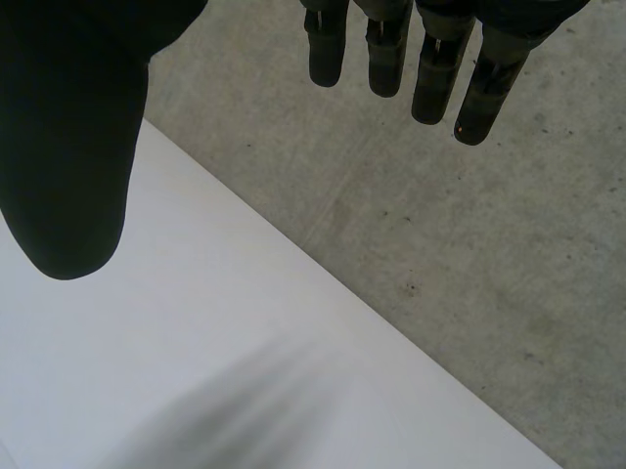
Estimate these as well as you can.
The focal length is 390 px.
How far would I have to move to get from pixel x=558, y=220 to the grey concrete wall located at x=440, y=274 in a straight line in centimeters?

Approximately 19.0 cm

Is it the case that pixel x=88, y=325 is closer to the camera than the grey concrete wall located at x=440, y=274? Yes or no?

Yes

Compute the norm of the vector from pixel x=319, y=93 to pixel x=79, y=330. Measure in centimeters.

Approximately 55.3 cm

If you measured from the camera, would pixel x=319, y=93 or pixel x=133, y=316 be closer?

Pixel x=133, y=316

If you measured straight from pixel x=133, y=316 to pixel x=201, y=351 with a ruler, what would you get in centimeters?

Approximately 7.5 cm

